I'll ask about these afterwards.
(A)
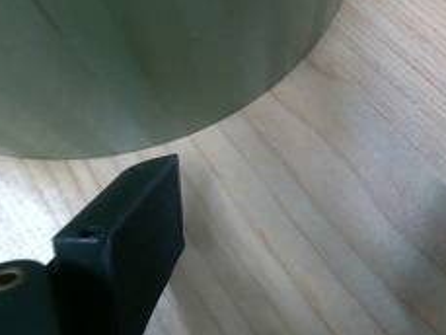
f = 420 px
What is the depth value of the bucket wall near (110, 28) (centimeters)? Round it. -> Its depth is about 8cm.
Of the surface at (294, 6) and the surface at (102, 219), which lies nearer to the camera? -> The surface at (102, 219), I think.
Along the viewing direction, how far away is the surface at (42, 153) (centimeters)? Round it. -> 12cm, roughly.
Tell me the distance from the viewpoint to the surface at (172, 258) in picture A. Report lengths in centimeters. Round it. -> 9cm or so.
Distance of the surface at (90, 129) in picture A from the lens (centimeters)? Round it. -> About 10cm.
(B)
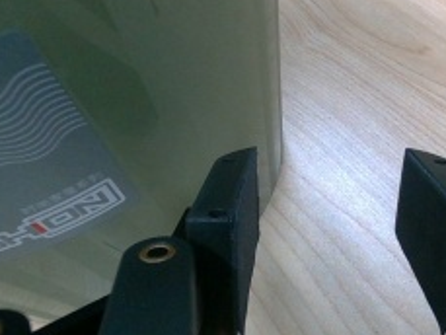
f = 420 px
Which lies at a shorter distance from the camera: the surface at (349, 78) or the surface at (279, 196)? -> The surface at (279, 196) is closer.
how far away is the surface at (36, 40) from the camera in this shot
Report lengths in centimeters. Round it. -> Somewhere near 7cm.
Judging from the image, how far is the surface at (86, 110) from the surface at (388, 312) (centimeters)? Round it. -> ~13cm
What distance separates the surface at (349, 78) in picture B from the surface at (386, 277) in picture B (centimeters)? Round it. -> Best guess: 11cm.
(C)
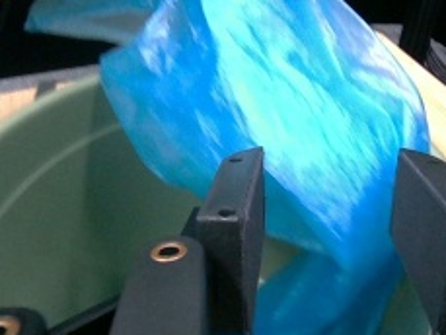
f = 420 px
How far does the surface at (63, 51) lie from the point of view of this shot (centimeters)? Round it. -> Roughly 132cm from the viewpoint.
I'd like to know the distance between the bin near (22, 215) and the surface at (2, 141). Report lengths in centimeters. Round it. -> About 4cm apart.
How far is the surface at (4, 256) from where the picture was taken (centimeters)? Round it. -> Maybe 21cm.
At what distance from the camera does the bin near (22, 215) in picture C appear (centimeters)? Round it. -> Approximately 22cm.
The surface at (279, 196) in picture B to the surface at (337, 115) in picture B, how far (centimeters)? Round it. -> 5cm
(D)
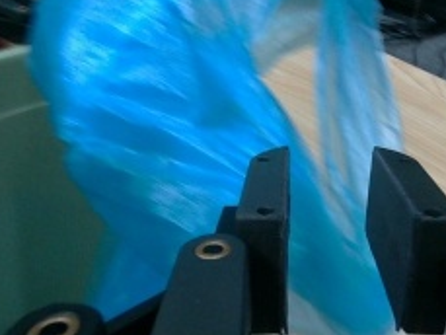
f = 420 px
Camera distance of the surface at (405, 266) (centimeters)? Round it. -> Close to 7cm.
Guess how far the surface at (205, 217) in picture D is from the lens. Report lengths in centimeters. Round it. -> 13cm or so.
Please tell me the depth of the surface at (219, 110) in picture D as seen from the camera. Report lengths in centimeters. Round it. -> The surface at (219, 110) in picture D sits about 14cm away.
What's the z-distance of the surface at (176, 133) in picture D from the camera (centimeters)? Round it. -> Maybe 14cm.
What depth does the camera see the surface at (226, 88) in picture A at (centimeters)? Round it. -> That's 11cm.
